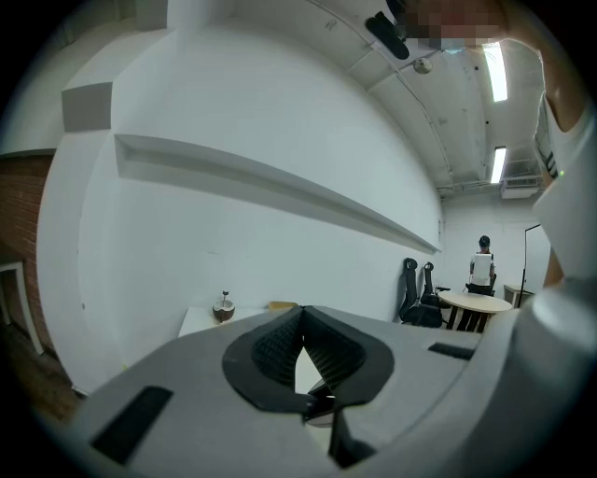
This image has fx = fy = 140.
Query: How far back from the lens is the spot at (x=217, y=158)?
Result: It's 57.4 centimetres away.
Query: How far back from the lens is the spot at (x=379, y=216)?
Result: It's 114.4 centimetres away.
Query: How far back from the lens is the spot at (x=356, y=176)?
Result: It's 94.8 centimetres away.
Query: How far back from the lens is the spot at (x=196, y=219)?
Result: It's 60.0 centimetres away.
